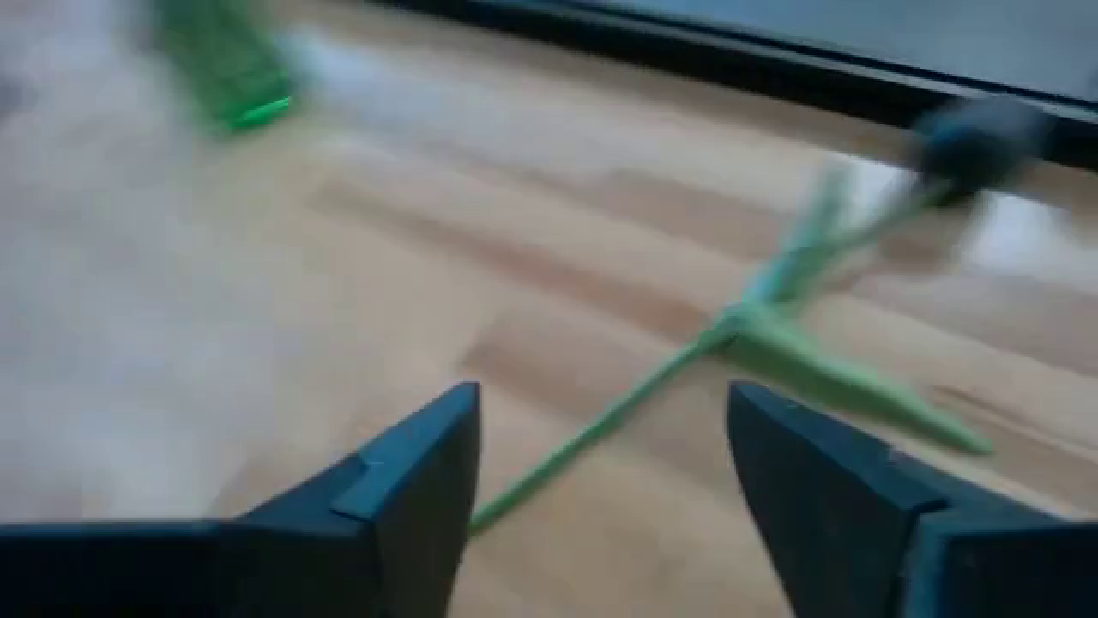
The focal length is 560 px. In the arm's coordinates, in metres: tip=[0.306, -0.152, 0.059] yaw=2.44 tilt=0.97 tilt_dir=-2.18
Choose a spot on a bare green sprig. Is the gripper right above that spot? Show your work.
Bare green sprig: pixel (599, 421)
Spot straight below the gripper: (622, 505)
Offset right in the image ≈ -0.006 m
Offset up in the image ≈ 0.027 m
Image right, in the arm's axes = (cos(yaw), sin(yaw)) = (cos(2.44), sin(2.44)) = (-0.764, 0.645)
Image up, in the arm's axes = (-sin(yaw), cos(yaw)) = (-0.645, -0.764)
Move = offset right * image right + offset up * image up = -0.006 * (-0.764, 0.645) + 0.027 * (-0.645, -0.764) = (-0.013, -0.024) m
Goal = tip + move = (0.306, -0.152) + (-0.013, -0.024) = (0.293, -0.176) m
Distance to move = sqrt((-0.013)^2 + (-0.024)^2) = 0.027 m
Lined up (within 0.02 m)? 0.027 >= 0.02, so no
